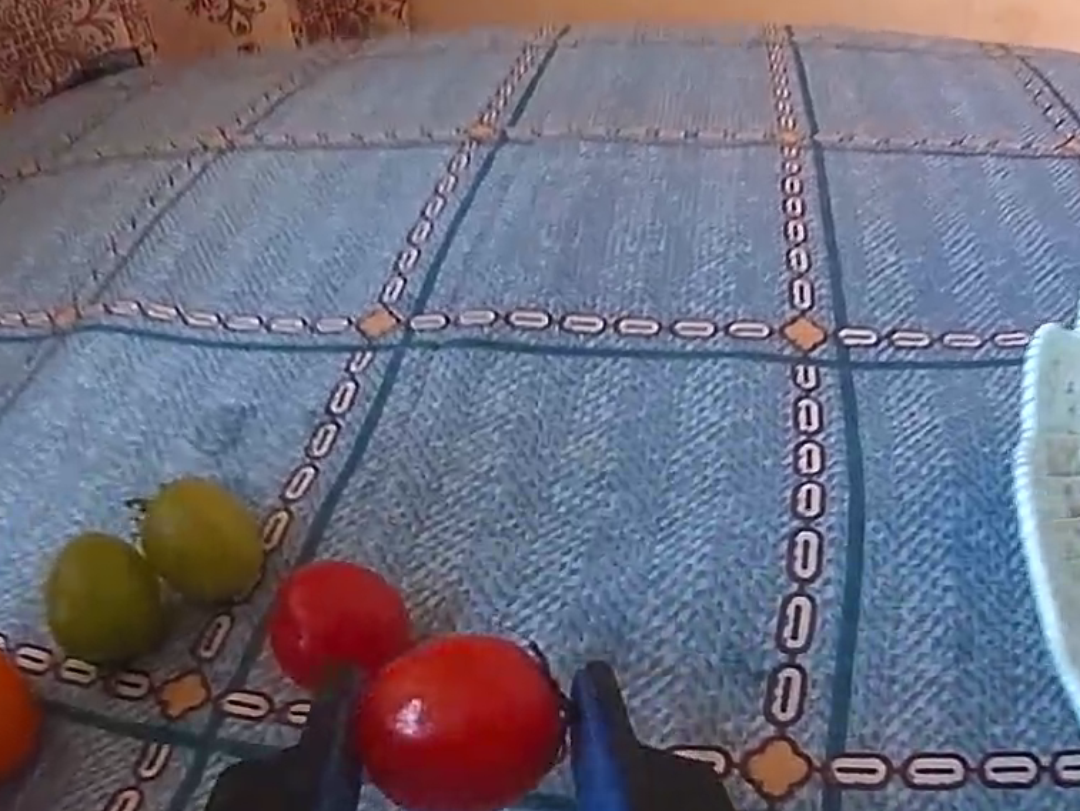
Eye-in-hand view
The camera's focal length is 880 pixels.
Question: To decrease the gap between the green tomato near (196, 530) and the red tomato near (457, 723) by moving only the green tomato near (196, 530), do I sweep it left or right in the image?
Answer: Right.

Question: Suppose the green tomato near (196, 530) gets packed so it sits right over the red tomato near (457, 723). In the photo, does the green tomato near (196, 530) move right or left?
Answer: Right.

